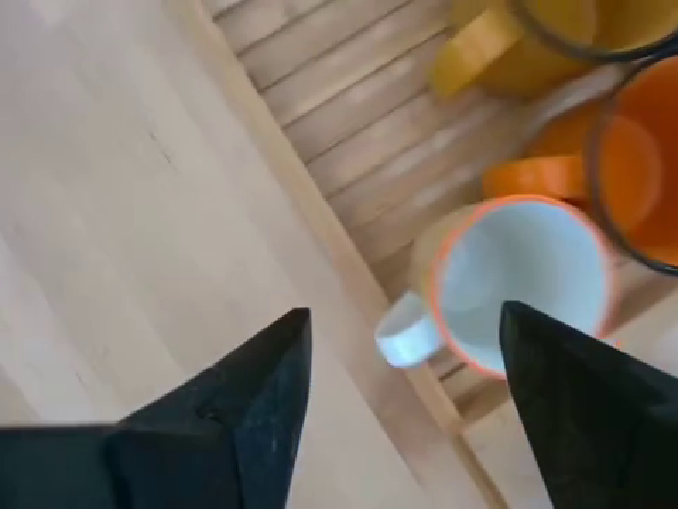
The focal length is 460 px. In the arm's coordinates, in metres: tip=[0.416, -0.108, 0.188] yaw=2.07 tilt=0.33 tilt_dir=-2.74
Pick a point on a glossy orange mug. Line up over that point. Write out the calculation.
Glossy orange mug: at (675, 154)
Going straight down, the gripper lands at: (367, 277)
Offset right in the picture ≈ 0.177 m
Offset up in the picture ≈ 0.073 m
Picture right, in the arm's axes = (cos(yaw), sin(yaw)) = (cos(2.07), sin(2.07)) = (-0.479, 0.878)
Picture up, in the arm's axes = (-sin(yaw), cos(yaw)) = (-0.878, -0.479)
Move = offset right × picture right + offset up × picture up = 0.177 × (-0.479, 0.878) + 0.073 × (-0.878, -0.479) = (-0.149, 0.120) m
New position = tip + move = (0.416, -0.108) + (-0.149, 0.120) = (0.267, 0.012) m
Distance to move = √((-0.149)² + 0.120²) = 0.191 m
Lined up already (within 0.02 m)? 0.191 ≥ 0.02, so no
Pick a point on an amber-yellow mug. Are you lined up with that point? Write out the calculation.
Amber-yellow mug: at (524, 43)
Going straight down, the gripper lands at: (367, 277)
Offset right in the picture ≈ 0.073 m
Offset up in the picture ≈ 0.119 m
Picture right, in the arm's axes = (cos(yaw), sin(yaw)) = (cos(2.07), sin(2.07)) = (-0.479, 0.878)
Picture up, in the arm's axes = (-sin(yaw), cos(yaw)) = (-0.878, -0.479)
Move = offset right × picture right + offset up × picture up = 0.073 × (-0.479, 0.878) + 0.119 × (-0.878, -0.479) = (-0.139, 0.007) m
New position = tip + move = (0.416, -0.108) + (-0.139, 0.007) = (0.277, -0.101) m
Distance to move = √((-0.139)² + 0.007²) = 0.139 m
Lined up (within 0.02 m)? 0.139 ≥ 0.02, so no
